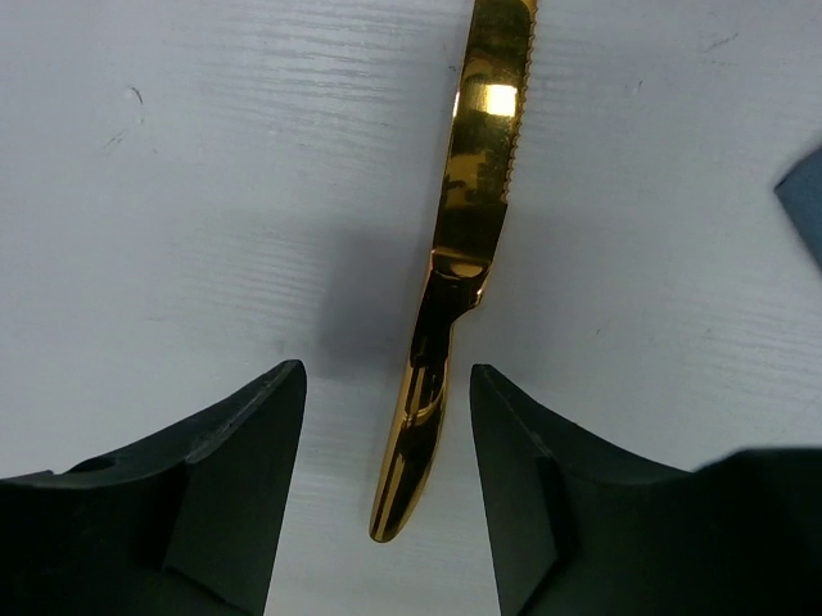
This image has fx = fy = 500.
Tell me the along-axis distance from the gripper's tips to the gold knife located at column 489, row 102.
4.6 centimeters.
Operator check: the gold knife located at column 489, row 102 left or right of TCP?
Right.
